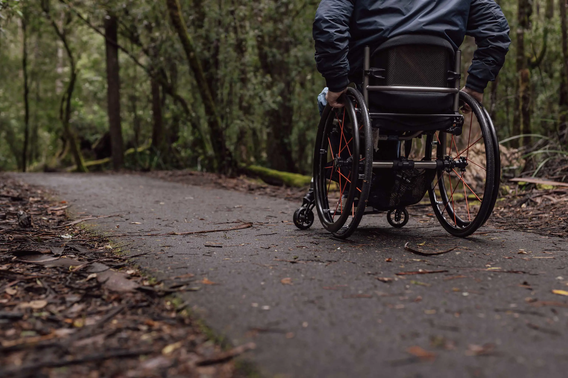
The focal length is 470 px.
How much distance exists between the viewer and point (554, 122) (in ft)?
32.5

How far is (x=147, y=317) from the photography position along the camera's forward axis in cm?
176

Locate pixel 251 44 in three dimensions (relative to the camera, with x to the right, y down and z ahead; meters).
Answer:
(-0.79, -3.46, 11.26)

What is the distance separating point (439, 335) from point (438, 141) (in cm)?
227

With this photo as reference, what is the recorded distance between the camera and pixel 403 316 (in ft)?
5.64

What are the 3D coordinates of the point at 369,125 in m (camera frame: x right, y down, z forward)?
(0.51, -0.38, 2.77)

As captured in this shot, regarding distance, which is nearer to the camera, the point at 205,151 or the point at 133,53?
the point at 205,151

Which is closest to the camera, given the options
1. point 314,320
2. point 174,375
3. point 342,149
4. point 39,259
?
point 174,375

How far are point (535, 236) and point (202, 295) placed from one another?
2598 millimetres

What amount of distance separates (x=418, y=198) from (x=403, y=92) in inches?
35.5

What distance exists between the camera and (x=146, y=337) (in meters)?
1.60

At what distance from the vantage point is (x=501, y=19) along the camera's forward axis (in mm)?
3057

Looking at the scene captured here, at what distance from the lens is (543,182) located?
5.11 m

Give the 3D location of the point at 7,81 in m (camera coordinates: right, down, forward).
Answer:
(-13.78, -5.38, 23.41)

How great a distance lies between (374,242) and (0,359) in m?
2.22

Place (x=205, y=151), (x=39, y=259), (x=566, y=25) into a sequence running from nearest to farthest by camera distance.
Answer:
(x=39, y=259) < (x=566, y=25) < (x=205, y=151)

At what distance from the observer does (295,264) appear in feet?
8.12

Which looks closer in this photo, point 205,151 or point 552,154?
point 552,154

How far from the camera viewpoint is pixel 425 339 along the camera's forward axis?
153cm

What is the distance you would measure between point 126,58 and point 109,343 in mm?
17234

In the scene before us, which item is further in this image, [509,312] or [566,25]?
[566,25]

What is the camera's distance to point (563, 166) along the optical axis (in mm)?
5609

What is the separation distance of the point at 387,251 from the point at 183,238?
1353mm
